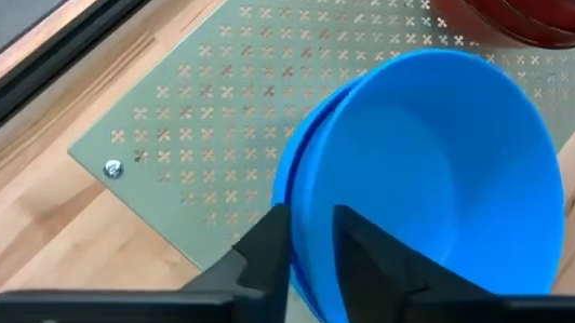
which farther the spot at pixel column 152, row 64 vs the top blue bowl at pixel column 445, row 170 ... the spot at pixel column 152, row 64
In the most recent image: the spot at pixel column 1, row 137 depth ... 10.6 inches
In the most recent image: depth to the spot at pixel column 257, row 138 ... 7.6 inches
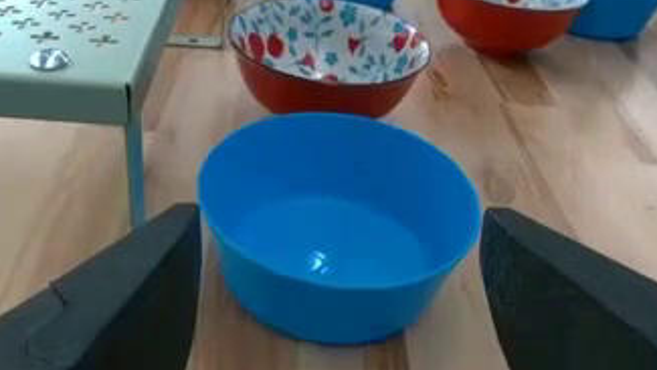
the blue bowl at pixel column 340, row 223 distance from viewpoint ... 13.1 inches
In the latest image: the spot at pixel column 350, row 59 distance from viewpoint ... 16.8 inches
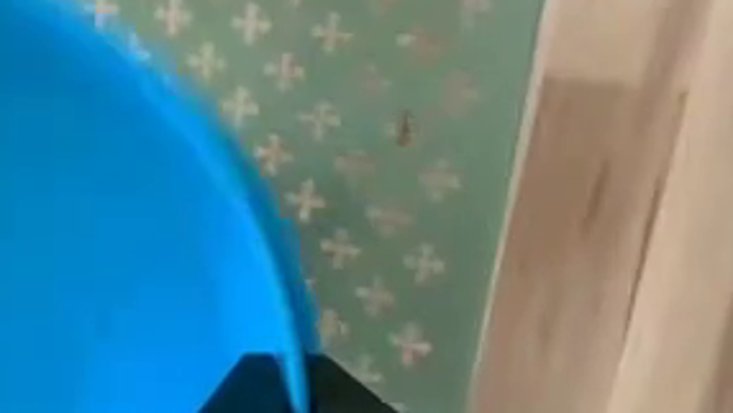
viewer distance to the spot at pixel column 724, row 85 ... 10.4 inches
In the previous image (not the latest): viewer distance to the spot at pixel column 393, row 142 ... 12.7 inches
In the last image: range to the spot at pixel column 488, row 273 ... 10.8 inches
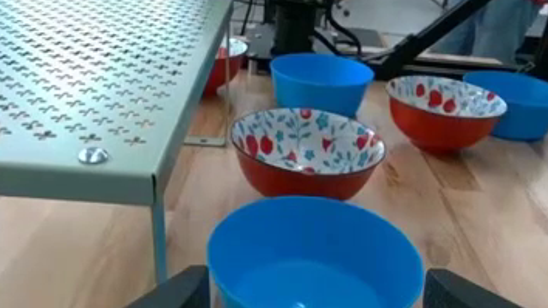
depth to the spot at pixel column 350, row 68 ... 25.1 inches
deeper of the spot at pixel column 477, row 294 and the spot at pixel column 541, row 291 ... the spot at pixel column 541, row 291
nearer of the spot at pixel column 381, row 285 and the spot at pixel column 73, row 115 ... the spot at pixel column 73, row 115
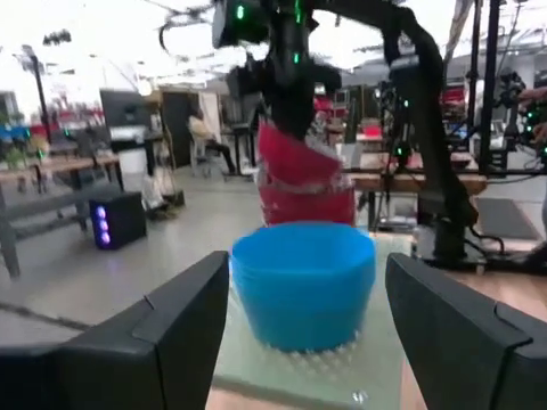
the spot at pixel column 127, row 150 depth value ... 185.1 inches
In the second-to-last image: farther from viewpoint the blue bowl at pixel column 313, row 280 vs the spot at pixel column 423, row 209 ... the spot at pixel column 423, row 209
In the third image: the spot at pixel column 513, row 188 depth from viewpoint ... 10.7 inches
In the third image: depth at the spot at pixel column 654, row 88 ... 10.5 inches
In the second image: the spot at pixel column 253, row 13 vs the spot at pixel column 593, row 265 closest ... the spot at pixel column 593, row 265
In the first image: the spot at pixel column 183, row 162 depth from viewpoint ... 7.2 inches
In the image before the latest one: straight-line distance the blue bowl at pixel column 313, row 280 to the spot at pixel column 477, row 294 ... 9.5 inches
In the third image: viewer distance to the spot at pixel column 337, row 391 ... 3.7 inches
